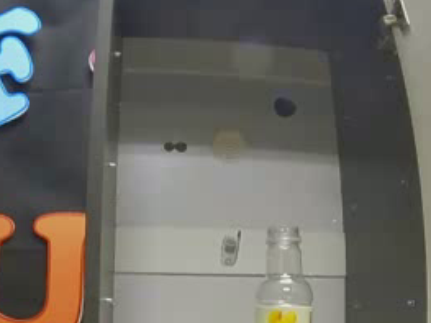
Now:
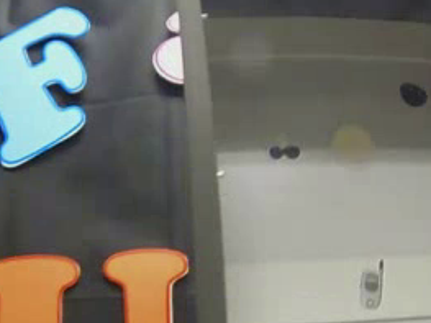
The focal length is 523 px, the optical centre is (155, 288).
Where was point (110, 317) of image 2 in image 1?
[36, 265]
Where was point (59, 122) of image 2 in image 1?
[7, 105]
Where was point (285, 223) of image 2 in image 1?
[168, 198]
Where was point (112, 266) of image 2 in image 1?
[40, 224]
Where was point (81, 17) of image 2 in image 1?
[34, 17]
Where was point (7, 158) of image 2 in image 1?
out of view
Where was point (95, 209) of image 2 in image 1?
[31, 177]
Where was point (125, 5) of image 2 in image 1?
[73, 9]
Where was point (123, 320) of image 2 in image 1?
[46, 268]
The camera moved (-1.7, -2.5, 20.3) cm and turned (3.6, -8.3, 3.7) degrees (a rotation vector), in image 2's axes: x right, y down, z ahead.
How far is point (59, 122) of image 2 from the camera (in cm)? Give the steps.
Same point in image 1: (7, 105)
Lens distortion: too large to triangulate
Estimated depth: about 81.4 cm
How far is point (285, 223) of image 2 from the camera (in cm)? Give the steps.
Same point in image 1: (168, 198)
Lens distortion: too large to triangulate
Estimated depth: about 52.6 cm
